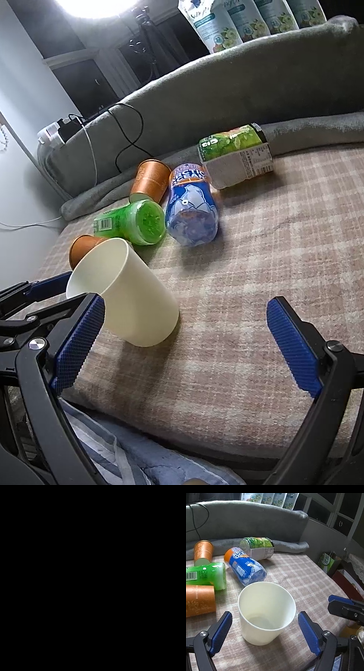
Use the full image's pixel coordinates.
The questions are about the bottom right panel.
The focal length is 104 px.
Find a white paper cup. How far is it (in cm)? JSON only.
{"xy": [265, 613], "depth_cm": 18.5}
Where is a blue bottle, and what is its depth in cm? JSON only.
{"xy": [245, 567], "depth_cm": 22.7}
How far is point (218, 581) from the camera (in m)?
0.201
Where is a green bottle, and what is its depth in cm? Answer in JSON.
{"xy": [203, 575], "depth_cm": 19.0}
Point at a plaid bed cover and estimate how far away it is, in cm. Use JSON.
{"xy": [300, 577], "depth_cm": 34.6}
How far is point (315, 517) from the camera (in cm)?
125.7
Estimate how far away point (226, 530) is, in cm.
33.0
